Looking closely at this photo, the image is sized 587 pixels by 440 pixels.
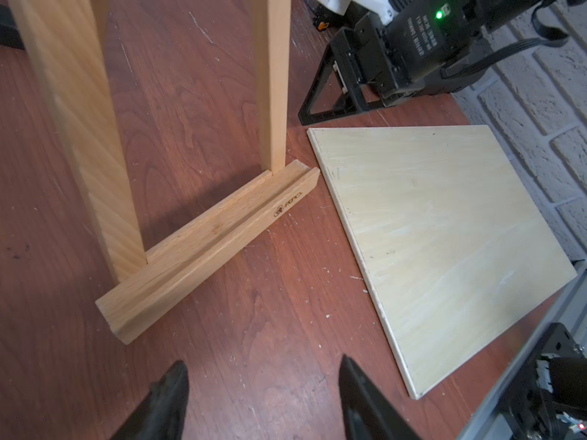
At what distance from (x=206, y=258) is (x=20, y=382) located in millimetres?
136

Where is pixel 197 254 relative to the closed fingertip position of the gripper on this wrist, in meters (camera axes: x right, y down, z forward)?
(-0.056, -0.031, 0.070)

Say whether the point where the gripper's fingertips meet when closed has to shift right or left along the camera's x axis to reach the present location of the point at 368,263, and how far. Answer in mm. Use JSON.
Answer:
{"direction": "right", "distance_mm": 93}

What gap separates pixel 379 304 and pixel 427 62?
0.221m

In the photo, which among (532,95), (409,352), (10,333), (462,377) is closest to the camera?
(10,333)

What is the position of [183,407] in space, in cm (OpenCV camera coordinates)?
(-3.9, 6.2, 8.2)

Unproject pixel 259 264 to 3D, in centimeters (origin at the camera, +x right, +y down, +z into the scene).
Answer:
(-3.4, 4.0, 23.5)

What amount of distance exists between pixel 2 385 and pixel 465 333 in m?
0.429

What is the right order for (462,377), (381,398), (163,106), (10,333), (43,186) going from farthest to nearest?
(462,377) > (163,106) > (43,186) > (10,333) > (381,398)

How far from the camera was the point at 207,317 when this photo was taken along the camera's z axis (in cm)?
19.7

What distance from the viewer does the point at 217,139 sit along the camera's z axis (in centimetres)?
26.6

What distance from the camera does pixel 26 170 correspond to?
17.4 centimetres

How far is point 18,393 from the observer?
131 mm

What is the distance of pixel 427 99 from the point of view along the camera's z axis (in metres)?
0.504

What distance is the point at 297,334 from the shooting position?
0.228 m

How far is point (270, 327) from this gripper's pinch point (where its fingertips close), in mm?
131

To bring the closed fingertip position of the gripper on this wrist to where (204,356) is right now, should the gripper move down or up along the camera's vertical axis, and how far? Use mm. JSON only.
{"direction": "down", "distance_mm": 49}

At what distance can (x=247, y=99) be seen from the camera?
1.006 ft

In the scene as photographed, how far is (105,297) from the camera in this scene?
13.3 centimetres

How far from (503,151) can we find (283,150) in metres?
0.548

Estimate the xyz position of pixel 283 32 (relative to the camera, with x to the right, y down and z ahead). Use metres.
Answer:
(-0.008, -0.108, 0.155)

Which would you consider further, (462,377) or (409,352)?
(462,377)

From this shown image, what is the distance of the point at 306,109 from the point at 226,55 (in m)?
0.136

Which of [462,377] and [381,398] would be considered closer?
[381,398]

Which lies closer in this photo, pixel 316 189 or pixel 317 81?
pixel 317 81

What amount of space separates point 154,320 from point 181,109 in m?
0.209

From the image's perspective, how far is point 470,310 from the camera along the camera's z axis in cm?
33.7
